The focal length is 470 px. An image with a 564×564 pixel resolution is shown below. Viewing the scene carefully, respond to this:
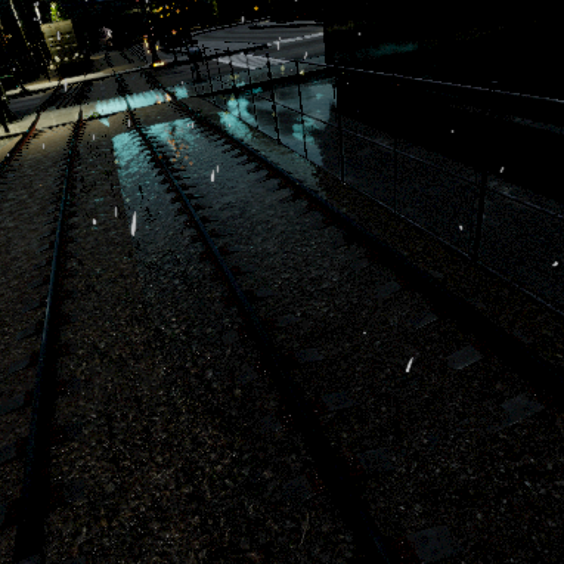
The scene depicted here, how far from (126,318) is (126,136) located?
12.5 metres

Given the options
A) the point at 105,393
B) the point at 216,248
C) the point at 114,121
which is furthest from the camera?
the point at 114,121

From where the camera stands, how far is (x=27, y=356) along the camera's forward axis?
5606 millimetres

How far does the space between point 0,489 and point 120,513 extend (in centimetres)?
120

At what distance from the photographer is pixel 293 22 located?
68.6 metres

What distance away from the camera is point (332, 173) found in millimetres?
10307

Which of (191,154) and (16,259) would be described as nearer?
(16,259)

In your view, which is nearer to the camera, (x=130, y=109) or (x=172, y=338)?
(x=172, y=338)

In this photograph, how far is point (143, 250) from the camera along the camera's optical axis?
8.31m

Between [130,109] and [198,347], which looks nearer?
[198,347]

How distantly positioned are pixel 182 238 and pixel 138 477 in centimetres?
499

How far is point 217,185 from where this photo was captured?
1060 cm

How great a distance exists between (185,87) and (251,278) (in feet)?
72.7

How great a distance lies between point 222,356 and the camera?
5.20m

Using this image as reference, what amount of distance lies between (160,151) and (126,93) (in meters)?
16.6

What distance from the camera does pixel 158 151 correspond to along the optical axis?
1394 centimetres

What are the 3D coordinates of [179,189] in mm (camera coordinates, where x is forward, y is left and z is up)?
(9912, 2137, 1854)

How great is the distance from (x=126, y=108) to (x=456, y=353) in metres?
21.8

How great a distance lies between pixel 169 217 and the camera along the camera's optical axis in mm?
9242

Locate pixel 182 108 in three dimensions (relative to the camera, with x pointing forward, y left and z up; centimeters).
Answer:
(1991, 410, 693)

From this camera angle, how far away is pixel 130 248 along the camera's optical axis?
8.45m

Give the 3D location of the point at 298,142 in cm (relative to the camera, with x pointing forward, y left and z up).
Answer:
(1337, -42, 374)

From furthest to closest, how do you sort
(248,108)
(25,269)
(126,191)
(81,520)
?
(248,108) > (126,191) > (25,269) > (81,520)
